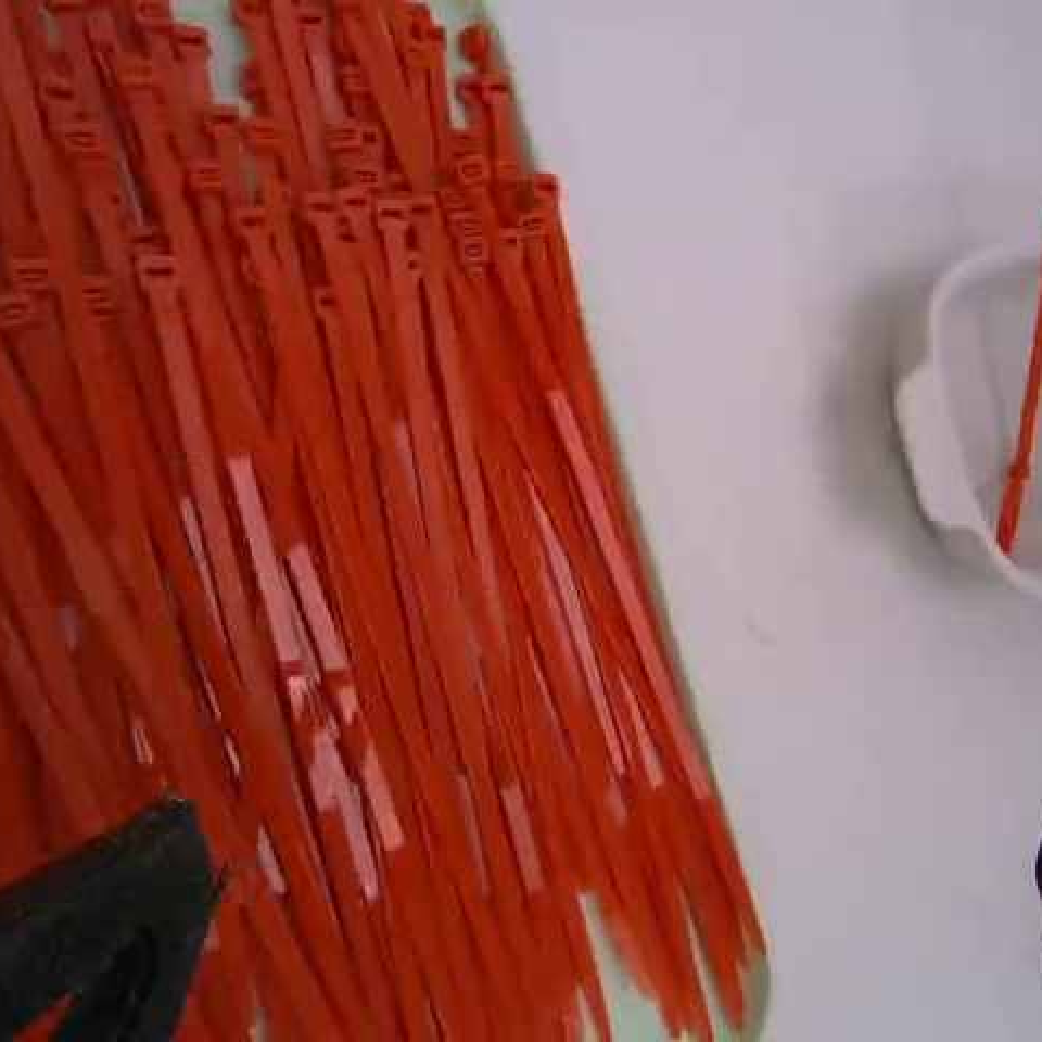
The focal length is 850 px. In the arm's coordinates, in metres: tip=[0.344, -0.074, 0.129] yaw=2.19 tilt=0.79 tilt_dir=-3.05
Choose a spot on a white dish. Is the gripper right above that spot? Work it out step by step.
White dish: at (919, 415)
Spot straight below the gripper: (367, 762)
Gap right in the image ≈ 0.181 m
Gap up in the image ≈ 0.116 m
Image right, in the arm's axes = (cos(yaw), sin(yaw)) = (cos(2.19), sin(2.19)) = (-0.580, 0.814)
Image up, in the arm's axes = (-sin(yaw), cos(yaw)) = (-0.814, -0.580)
Move = gap right × image right + gap up × image up = 0.181 × (-0.580, 0.814) + 0.116 × (-0.814, -0.580) = (-0.199, 0.080) m
New position = tip + move = (0.344, -0.074) + (-0.199, 0.080) = (0.145, 0.006) m
Length of the move = √((-0.199)² + 0.080²) = 0.214 m
Lined up (within 0.02 m)? 0.214 ≥ 0.02, so no
